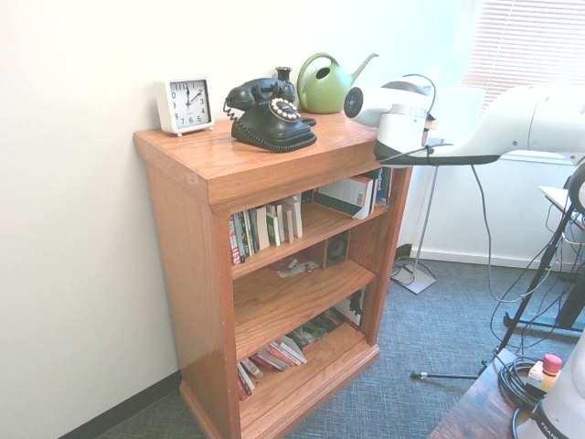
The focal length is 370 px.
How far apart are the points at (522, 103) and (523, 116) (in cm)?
2.1
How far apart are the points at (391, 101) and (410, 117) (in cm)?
5.3
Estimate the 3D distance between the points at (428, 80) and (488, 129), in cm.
29.8
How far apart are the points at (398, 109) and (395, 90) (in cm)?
4.2
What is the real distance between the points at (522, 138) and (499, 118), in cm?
5.1
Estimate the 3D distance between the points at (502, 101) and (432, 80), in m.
0.306
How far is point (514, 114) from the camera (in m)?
0.616
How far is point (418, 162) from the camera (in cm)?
76.2
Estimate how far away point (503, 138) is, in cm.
64.0
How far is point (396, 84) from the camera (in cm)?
77.3
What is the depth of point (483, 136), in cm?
66.1
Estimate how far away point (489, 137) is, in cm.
65.4
